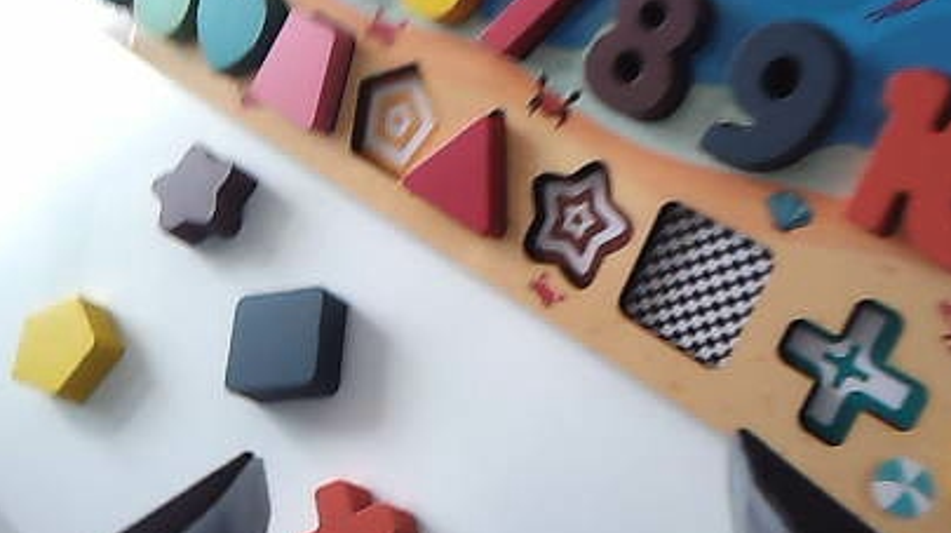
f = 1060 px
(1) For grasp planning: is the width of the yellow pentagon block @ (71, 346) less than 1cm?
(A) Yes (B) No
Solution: (B) No
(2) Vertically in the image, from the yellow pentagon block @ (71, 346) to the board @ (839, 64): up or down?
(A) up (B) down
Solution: (A) up
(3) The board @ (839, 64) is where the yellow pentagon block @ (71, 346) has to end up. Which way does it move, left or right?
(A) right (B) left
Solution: (A) right
